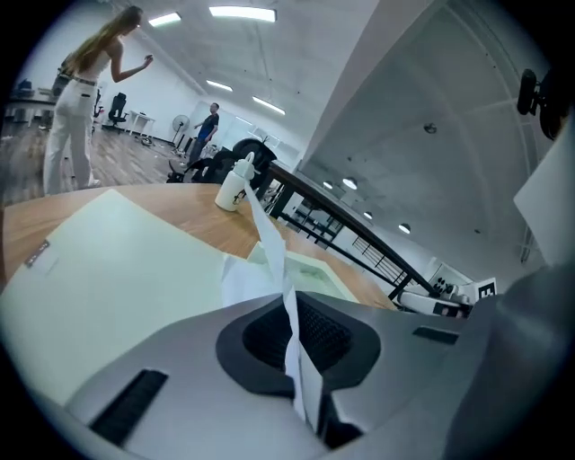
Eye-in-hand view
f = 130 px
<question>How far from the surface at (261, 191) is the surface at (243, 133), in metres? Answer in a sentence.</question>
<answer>Measured in 3D, the distance from the surface at (243, 133) to the surface at (261, 191) is 4.941 metres.</answer>
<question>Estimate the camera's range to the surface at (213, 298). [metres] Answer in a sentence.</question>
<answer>From the viewpoint of this photo, the surface at (213, 298) is 0.162 metres away.</answer>
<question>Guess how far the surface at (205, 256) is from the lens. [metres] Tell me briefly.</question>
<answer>The camera depth at the surface at (205, 256) is 0.214 metres.</answer>
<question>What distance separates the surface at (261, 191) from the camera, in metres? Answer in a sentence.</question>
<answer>In this image, the depth of the surface at (261, 191) is roughly 0.826 metres.</answer>
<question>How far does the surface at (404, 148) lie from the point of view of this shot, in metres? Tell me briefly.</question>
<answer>The camera depth at the surface at (404, 148) is 2.541 metres.</answer>
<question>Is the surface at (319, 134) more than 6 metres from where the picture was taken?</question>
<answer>no</answer>
